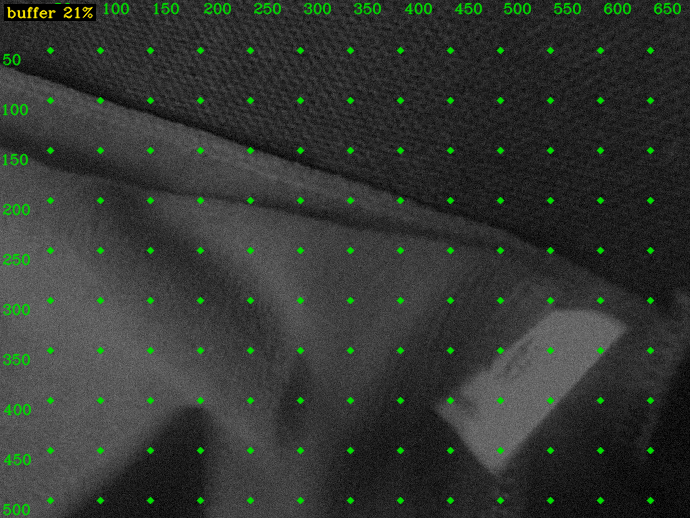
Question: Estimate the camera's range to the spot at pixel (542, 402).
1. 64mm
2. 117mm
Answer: 2.

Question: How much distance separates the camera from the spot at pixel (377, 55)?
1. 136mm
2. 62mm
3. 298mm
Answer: 1.

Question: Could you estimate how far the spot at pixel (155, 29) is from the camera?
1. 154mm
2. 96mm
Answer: 1.

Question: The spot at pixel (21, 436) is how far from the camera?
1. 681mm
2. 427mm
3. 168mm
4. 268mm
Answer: 3.

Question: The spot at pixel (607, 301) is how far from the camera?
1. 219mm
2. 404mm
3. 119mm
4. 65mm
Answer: 3.

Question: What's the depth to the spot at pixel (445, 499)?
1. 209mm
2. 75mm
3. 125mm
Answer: 3.

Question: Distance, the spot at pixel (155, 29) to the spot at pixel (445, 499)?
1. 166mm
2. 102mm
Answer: 2.

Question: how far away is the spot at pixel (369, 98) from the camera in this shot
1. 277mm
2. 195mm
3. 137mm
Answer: 3.

